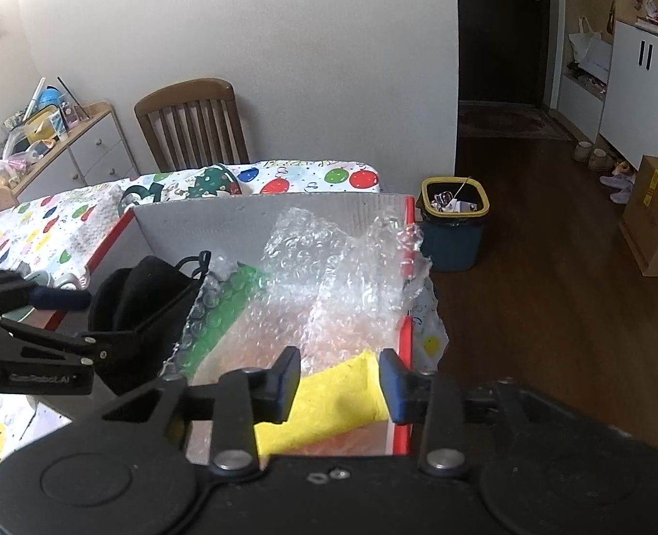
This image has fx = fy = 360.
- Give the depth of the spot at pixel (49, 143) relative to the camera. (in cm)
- Around 92.5 cm.
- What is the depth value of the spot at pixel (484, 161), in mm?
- Around 1856 mm.
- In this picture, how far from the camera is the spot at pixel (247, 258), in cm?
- Around 34.6 cm.
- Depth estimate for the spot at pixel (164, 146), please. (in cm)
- Around 125.5 cm.
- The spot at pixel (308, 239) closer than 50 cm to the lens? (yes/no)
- Yes.
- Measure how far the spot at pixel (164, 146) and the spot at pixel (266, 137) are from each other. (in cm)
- Around 42.1 cm.
